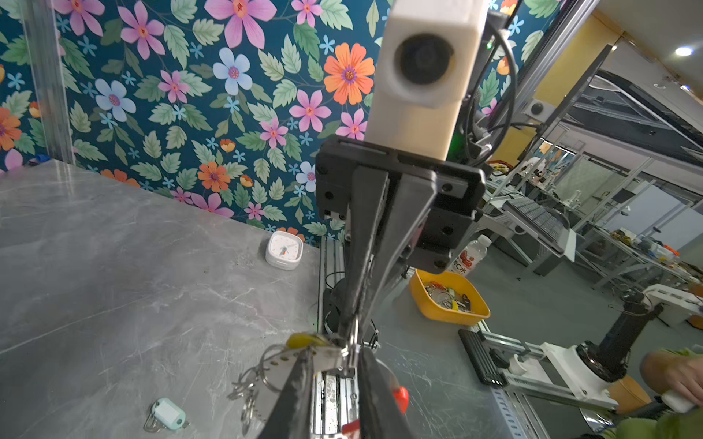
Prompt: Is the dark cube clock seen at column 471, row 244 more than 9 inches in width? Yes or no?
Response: dark cube clock not visible

Prompt: Quick check: the square white clock seen at column 284, row 249 wider than 6 inches? Yes or no?
Response: no

Prompt: Find the pale tag and give the pixel.
Response: column 167, row 414

